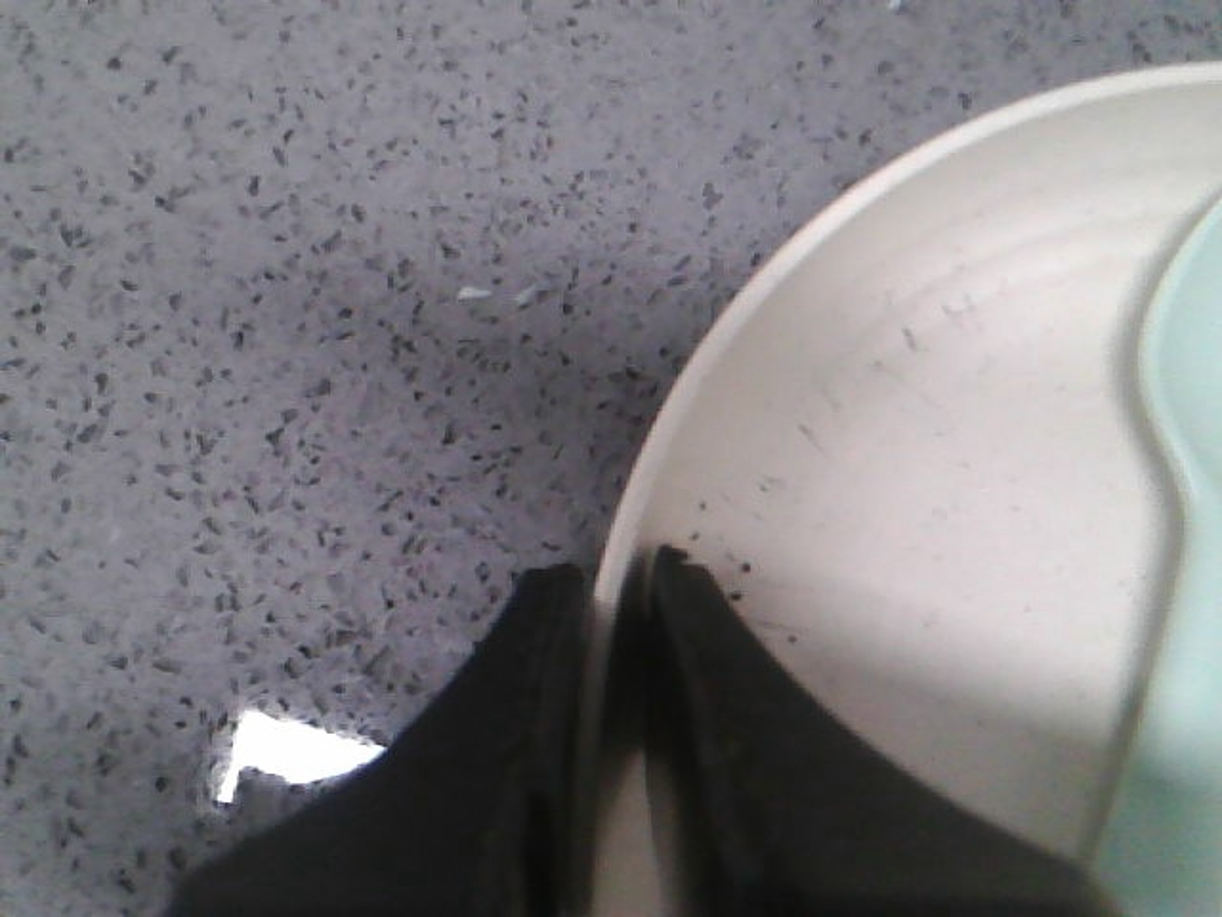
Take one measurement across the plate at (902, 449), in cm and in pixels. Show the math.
Physical span: about 7.3 cm
Edge pixels: (711, 330), (1159, 464)
Span in pixels = sqrt((1159 - 711)^2 + (464 - 330)^2) = 468 px
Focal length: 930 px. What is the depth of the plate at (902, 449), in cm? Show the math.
Distance = focal length * physical span / span in pixels = 930 * 7.3 / 468 = 14.5 cm
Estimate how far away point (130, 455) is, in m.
0.143
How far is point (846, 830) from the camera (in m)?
0.064
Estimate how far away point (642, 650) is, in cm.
12.6
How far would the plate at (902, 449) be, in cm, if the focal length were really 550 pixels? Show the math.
Distance = focal length * physical span / span in pixels = 550 * 7.3 / 468 = 8.6 cm
